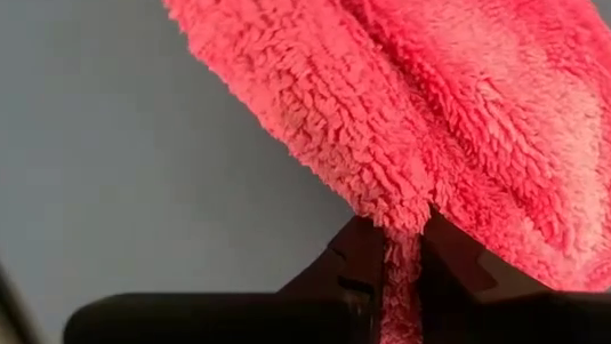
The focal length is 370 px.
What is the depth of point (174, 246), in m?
0.136
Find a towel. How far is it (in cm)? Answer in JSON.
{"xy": [402, 216], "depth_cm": 9.3}
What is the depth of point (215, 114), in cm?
12.6
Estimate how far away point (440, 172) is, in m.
0.112
